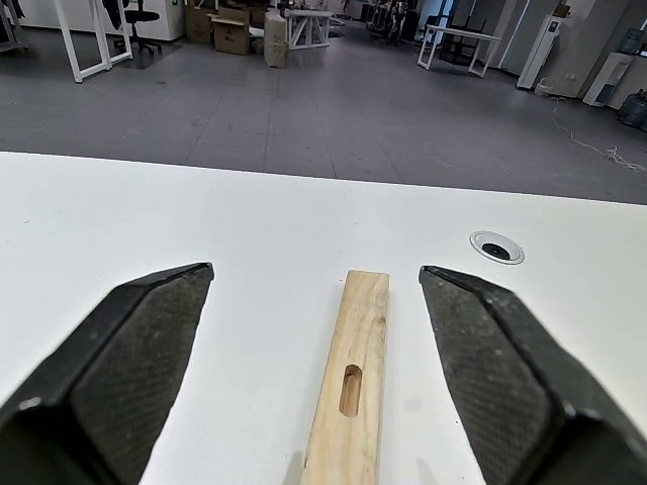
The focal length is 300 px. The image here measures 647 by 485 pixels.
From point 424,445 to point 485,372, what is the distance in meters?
0.147

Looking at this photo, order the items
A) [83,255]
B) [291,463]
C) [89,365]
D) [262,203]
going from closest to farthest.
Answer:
1. [89,365]
2. [291,463]
3. [83,255]
4. [262,203]

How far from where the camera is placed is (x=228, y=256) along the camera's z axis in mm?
276

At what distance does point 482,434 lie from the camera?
64mm

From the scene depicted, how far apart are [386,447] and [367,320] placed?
76mm

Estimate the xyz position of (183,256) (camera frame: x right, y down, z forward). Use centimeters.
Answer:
(-12.4, -0.2, 26.8)

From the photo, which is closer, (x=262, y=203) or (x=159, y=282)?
(x=159, y=282)

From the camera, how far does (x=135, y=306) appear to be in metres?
0.063

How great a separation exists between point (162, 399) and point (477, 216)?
0.409 m

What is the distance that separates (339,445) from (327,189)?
30.1 cm

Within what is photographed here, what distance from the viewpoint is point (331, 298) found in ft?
0.836

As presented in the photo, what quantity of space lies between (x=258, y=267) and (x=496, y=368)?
0.753 feet

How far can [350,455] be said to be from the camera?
15.3 centimetres

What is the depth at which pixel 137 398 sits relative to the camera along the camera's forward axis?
0.062 meters

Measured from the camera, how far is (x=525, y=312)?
6.3cm

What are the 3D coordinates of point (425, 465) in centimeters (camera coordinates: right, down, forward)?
(5.6, 11.6, 17.3)

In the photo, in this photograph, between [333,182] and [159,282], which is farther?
[333,182]

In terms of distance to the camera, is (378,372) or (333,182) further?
(333,182)

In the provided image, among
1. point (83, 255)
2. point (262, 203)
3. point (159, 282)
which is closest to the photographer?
point (159, 282)

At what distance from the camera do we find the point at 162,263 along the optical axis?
0.846 ft

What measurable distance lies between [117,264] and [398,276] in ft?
0.794

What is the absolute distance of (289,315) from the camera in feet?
0.772

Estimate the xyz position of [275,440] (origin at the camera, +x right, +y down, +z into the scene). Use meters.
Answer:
(-0.027, 0.101, 0.171)
